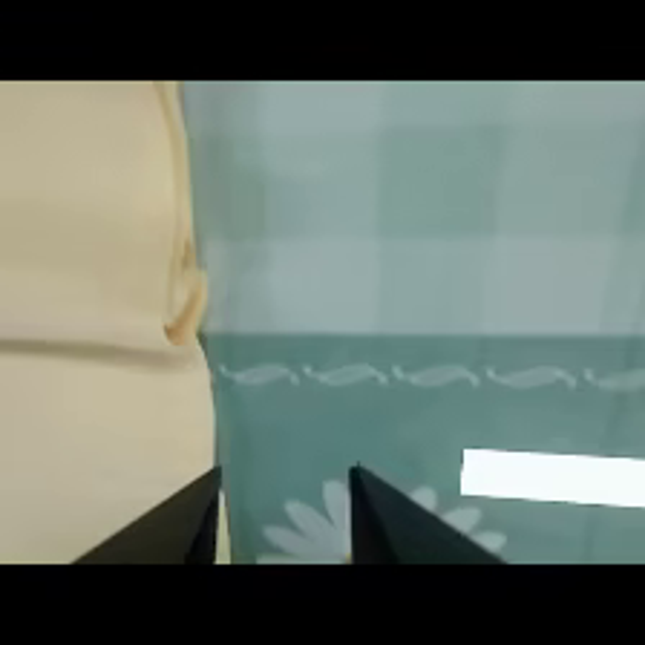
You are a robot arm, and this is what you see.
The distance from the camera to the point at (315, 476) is 12.2 inches.
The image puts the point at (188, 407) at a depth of 11.9 inches.
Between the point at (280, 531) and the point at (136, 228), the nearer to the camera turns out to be the point at (136, 228).
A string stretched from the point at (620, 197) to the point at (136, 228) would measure 6.9 inches.
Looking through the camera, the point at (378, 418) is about 11.4 inches away.
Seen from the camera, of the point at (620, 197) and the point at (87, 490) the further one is the point at (87, 490).
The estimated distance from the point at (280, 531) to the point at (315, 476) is 1.6 inches.
